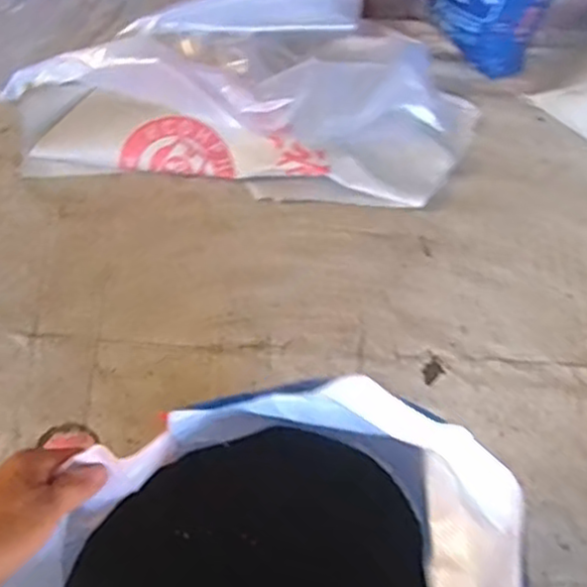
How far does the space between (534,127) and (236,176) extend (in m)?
0.675

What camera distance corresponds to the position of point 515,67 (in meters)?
1.647

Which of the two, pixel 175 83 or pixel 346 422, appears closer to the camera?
pixel 346 422

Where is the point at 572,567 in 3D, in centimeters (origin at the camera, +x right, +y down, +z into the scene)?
(46.6, 46.0, 128.2)

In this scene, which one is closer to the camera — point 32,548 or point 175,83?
point 32,548

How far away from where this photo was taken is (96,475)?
1.609 ft

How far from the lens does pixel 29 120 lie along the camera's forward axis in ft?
4.798

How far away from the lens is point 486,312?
4.734 feet

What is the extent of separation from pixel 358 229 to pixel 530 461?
1.765 feet

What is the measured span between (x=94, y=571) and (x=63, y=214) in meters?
0.938

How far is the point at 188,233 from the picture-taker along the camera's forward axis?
1459 mm

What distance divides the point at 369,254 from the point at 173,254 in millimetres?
398

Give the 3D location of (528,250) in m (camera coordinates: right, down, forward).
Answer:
(0.471, -0.089, 1.493)

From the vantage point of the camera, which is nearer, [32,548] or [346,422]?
[32,548]

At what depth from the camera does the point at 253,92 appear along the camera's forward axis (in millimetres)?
1450

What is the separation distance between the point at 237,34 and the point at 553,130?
2.371ft

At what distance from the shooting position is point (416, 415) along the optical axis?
53.4cm

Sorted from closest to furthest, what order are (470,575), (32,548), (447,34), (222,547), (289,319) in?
(32,548), (470,575), (222,547), (289,319), (447,34)

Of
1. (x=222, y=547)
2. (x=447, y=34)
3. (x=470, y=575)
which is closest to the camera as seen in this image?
(x=470, y=575)

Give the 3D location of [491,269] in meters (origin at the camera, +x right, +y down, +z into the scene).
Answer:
(0.392, -0.050, 1.469)

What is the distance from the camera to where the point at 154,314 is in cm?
139.1

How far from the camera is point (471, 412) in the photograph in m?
1.373

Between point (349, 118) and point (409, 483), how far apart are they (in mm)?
964
